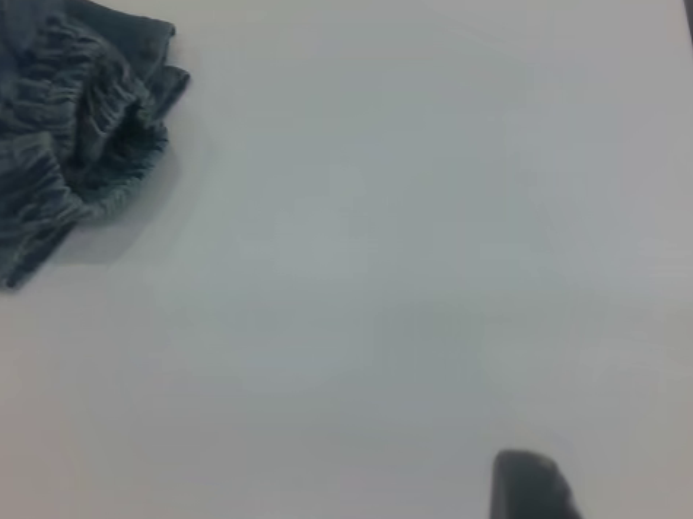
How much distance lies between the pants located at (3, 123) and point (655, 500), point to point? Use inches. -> 15.3 inches
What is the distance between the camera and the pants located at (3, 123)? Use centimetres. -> 49.6 centimetres
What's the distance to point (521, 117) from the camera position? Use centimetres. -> 52.9 centimetres
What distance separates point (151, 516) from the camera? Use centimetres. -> 40.2 centimetres
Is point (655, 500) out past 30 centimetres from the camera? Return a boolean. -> True
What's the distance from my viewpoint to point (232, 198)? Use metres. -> 0.499 metres
